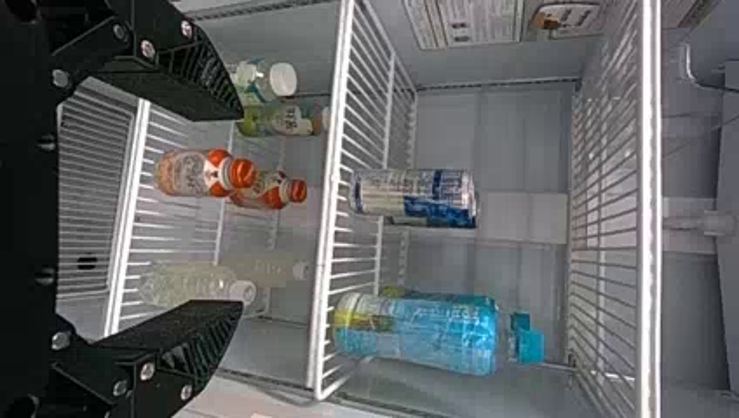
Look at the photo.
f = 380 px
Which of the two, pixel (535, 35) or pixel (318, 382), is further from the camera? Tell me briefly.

Measured from the camera, the farther of pixel (535, 35) and pixel (318, 382) is pixel (535, 35).

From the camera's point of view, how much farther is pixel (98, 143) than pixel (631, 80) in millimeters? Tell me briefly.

Measured from the camera, pixel (98, 143) sits behind pixel (631, 80) by 596 millimetres.

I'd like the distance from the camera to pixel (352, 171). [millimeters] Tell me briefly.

The camera sees pixel (352, 171) at a depth of 430 millimetres.

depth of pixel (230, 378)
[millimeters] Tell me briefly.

The camera sees pixel (230, 378) at a depth of 430 millimetres.

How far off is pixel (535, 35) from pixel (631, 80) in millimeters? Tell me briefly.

The estimated distance from pixel (535, 35) to pixel (631, 80) is 194 millimetres.

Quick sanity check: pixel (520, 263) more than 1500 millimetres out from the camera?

No

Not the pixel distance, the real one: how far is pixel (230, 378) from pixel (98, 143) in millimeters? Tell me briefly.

The 3D distance between pixel (230, 378) and pixel (98, 143) comes to 829 millimetres.

